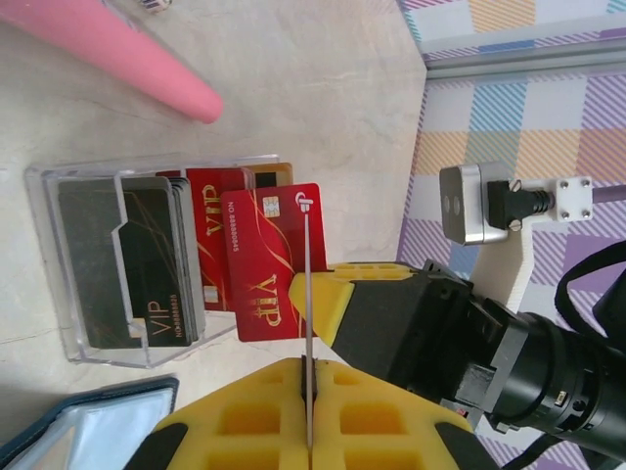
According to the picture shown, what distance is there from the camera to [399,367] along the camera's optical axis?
0.188 m

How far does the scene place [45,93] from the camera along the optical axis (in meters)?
0.183

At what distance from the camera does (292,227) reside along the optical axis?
0.681 ft

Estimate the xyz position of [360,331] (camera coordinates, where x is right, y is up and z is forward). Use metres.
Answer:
(0.026, -0.046, 0.187)

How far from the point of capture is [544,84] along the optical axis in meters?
0.668

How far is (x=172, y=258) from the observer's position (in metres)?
0.193

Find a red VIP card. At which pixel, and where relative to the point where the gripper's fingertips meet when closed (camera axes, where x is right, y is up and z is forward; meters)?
[259, 265], offset (-0.027, 0.019, 0.120)

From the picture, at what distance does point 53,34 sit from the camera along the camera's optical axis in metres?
0.159

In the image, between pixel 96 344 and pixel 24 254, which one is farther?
pixel 96 344

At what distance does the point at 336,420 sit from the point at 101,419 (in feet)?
0.695

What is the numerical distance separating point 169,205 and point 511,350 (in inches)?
6.52

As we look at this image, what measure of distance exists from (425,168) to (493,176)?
591 millimetres

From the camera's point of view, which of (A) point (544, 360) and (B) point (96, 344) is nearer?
(A) point (544, 360)

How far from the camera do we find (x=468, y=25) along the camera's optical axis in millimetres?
619

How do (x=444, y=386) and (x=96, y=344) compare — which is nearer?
(x=444, y=386)

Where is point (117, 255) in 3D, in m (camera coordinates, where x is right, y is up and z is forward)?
(-0.094, -0.009, 0.190)

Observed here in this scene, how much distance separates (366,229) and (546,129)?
390 millimetres

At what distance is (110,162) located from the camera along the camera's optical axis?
0.703 feet
